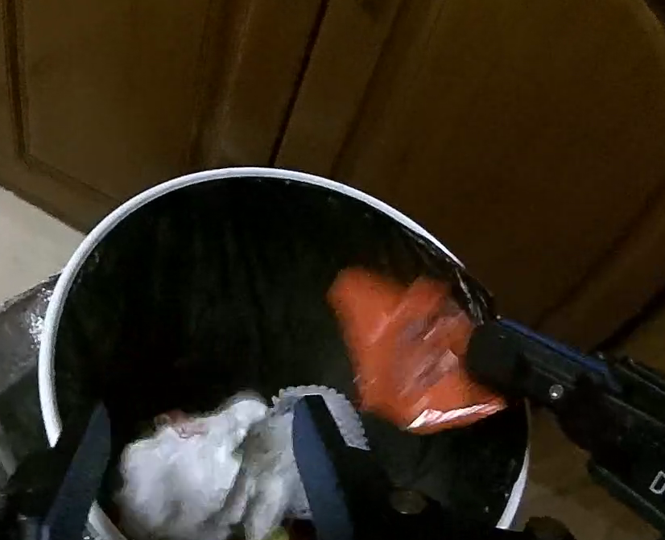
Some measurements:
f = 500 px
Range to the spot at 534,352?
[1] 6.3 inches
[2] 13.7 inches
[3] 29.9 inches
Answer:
[1]
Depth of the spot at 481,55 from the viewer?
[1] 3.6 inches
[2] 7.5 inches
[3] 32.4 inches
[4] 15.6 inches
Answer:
[4]
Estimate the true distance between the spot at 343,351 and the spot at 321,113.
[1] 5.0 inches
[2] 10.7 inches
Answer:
[2]
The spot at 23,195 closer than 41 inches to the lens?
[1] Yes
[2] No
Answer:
[1]
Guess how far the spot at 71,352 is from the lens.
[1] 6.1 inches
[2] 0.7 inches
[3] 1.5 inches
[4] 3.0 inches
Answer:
[1]
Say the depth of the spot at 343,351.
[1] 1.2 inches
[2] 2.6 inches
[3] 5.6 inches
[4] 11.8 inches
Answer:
[4]
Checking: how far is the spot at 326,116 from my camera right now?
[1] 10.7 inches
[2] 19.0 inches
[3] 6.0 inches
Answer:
[2]
